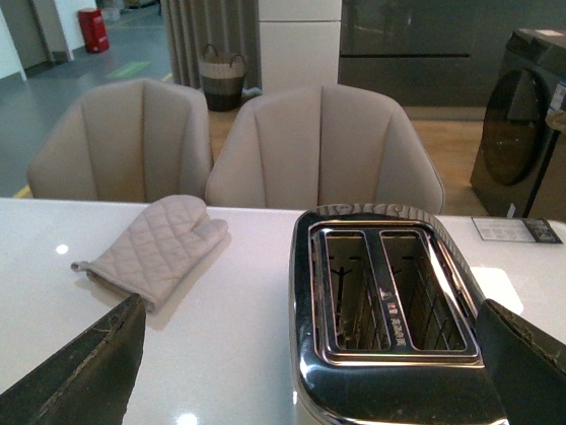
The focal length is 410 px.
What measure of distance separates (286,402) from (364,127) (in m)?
0.631

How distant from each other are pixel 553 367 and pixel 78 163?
1095mm

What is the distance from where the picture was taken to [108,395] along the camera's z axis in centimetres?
8.0

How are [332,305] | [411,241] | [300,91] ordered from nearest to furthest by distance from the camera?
[332,305] < [411,241] < [300,91]

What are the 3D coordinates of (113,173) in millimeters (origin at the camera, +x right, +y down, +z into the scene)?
(-438, -99, 1035)

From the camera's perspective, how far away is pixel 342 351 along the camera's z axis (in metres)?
0.276

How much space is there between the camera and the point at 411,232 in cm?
40.0

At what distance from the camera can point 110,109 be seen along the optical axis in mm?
988

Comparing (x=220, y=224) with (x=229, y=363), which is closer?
(x=229, y=363)

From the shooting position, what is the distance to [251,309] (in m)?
0.571

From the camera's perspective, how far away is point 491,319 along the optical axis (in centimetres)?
9.4

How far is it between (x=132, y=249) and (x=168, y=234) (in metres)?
0.066

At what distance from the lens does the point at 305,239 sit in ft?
1.275

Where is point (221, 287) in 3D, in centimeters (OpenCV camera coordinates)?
(-9.4, 11.5, 61.2)

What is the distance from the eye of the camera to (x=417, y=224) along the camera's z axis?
1.324 feet

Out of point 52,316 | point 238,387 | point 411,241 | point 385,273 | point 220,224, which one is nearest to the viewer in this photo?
point 385,273

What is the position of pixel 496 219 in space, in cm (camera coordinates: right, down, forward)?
(39.9, 1.4, 75.7)

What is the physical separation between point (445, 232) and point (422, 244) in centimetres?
2.8

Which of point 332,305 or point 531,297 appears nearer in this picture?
point 332,305

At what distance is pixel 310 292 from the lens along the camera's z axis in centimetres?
32.3

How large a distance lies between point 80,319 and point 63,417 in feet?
1.837

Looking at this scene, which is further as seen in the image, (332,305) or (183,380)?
(183,380)

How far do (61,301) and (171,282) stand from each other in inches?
6.69
